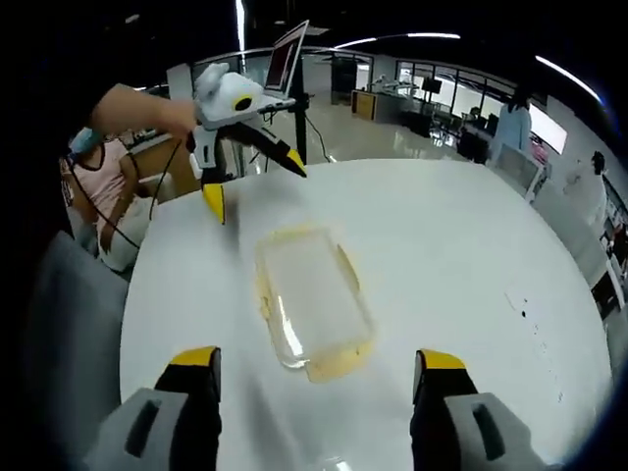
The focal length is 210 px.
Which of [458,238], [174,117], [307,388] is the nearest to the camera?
[307,388]

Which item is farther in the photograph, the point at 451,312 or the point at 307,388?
the point at 451,312

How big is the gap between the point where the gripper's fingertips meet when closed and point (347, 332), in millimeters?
84

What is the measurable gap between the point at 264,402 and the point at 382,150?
312.1cm

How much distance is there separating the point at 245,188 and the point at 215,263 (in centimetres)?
19.9

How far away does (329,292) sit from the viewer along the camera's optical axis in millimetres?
236

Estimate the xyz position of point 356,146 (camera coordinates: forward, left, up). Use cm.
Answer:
(268.2, -59.5, 152.3)

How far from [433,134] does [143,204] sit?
4948mm

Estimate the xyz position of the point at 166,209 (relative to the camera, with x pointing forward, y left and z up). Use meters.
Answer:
(0.367, 0.333, 0.094)

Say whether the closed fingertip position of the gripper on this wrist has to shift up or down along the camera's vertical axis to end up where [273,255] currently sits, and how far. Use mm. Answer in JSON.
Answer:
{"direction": "up", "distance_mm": 50}

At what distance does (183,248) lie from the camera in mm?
284

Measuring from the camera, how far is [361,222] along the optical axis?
0.327 m

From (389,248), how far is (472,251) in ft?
0.548

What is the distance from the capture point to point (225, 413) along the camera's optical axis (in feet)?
0.459

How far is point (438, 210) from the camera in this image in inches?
14.23

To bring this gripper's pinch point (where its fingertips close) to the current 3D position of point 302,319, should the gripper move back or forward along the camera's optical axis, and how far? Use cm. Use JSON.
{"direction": "forward", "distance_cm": 8.6}

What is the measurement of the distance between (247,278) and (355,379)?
0.174 metres

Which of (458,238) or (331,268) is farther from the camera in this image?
(458,238)

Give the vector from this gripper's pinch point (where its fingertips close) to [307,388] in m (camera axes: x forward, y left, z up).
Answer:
(0.038, 0.019, -0.074)

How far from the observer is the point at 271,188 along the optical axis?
0.396 metres

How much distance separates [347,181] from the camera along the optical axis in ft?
1.379

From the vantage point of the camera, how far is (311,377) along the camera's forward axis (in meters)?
0.171

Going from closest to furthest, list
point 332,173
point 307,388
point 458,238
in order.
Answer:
point 307,388 < point 458,238 < point 332,173

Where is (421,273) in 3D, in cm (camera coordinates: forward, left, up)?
(25.7, -14.5, -3.0)

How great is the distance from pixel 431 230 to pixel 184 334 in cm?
39.9

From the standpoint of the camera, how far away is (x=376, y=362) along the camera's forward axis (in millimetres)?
182

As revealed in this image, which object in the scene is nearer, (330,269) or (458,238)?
(330,269)
